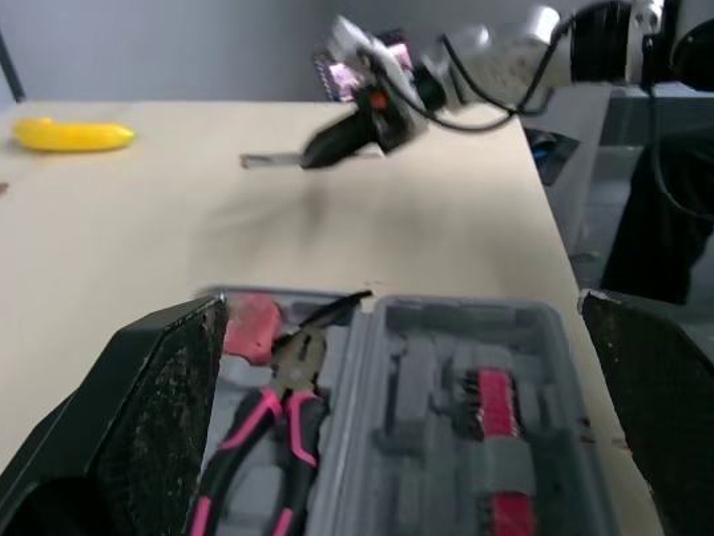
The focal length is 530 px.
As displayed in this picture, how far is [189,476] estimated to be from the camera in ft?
0.259

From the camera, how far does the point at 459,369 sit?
0.977 feet

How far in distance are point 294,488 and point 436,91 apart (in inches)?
12.85

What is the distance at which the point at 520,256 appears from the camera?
412 mm

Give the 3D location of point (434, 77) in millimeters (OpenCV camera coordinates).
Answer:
(64, -156, 426)

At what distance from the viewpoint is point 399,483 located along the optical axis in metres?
0.243

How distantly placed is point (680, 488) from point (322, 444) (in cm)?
20.0

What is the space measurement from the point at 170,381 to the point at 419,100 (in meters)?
0.394

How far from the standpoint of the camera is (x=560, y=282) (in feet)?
1.249

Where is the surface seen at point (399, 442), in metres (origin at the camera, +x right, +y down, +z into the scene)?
(0.022, 0.087, 0.260)

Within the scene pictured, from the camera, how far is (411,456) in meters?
0.254

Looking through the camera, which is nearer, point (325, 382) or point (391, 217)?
point (325, 382)

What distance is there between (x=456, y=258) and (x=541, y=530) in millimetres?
222

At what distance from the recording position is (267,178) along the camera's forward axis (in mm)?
534

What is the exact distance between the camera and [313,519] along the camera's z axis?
222mm

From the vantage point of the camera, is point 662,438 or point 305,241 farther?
point 305,241

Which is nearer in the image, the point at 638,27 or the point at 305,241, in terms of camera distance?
the point at 638,27

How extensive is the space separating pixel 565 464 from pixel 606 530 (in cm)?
3.5

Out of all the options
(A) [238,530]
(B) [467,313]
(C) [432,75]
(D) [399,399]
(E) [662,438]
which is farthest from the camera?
(C) [432,75]

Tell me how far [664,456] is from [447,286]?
0.306 meters

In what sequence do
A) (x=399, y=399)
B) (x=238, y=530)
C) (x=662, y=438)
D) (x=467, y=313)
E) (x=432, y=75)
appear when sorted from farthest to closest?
(x=432, y=75) > (x=467, y=313) > (x=399, y=399) > (x=238, y=530) > (x=662, y=438)

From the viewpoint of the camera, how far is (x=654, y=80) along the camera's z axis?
0.364 meters

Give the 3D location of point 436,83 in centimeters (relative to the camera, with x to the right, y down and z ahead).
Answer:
(6.6, -15.2, 42.6)
